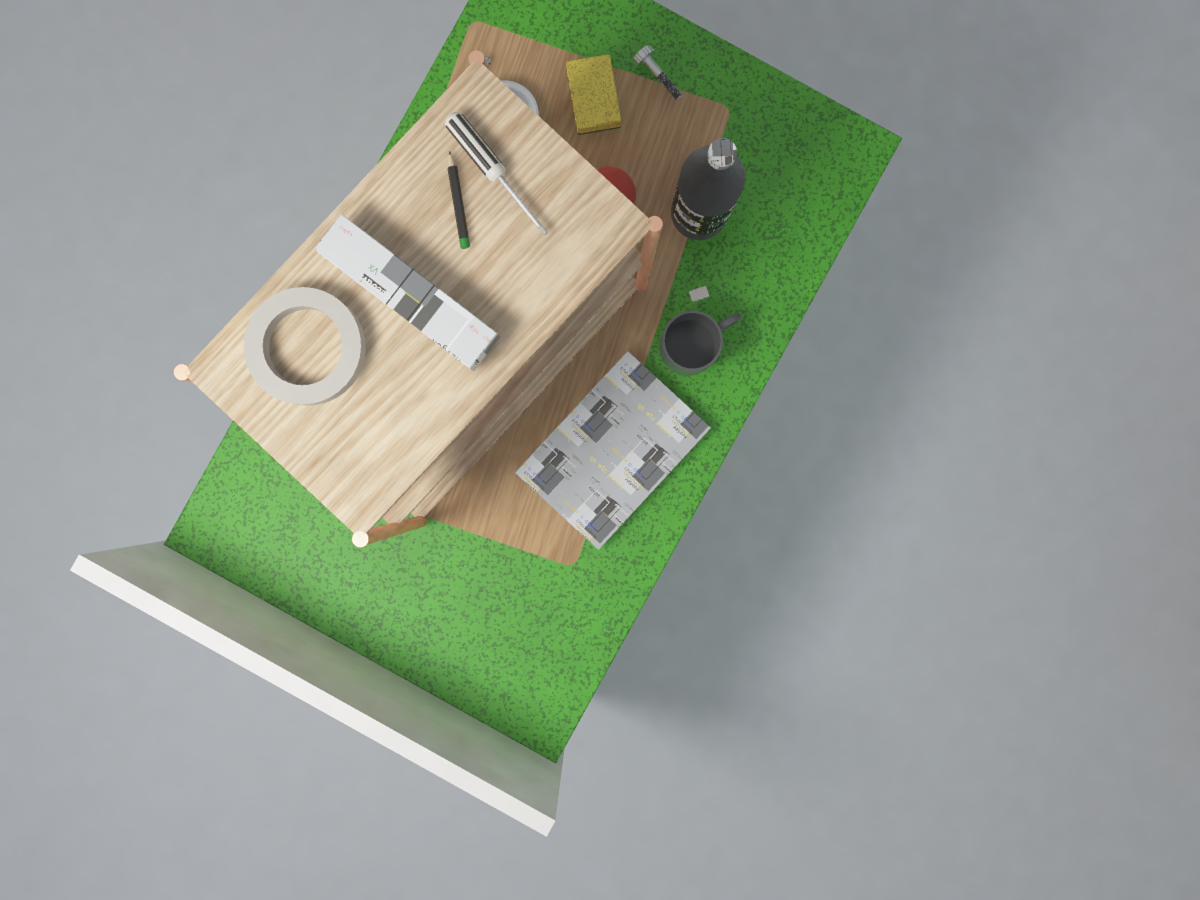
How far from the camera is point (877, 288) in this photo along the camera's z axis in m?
2.274

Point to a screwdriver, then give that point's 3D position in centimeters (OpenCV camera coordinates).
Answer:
(483, 157), at (-11.2, -28.2, 117.5)

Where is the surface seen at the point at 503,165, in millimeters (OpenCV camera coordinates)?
(-95, -279, 1195)

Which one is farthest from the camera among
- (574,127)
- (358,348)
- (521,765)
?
(574,127)

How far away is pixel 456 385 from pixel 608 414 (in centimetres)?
41.0

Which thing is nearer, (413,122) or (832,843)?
(413,122)

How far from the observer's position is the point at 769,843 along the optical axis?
225.8 cm

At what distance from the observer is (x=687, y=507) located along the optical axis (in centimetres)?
159.7

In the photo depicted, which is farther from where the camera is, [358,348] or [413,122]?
[413,122]

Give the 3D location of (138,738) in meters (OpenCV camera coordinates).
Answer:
(-0.856, 0.535, 2.261)

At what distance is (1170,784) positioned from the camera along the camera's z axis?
2.260 m

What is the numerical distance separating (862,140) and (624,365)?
0.434 meters

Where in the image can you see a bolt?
(656, 70)

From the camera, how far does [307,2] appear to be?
228.3 centimetres

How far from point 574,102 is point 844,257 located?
33.88 inches

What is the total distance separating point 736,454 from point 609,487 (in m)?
0.740

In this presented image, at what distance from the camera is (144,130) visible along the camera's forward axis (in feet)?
7.478

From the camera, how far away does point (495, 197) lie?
119.4 centimetres

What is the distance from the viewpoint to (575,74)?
5.161 feet
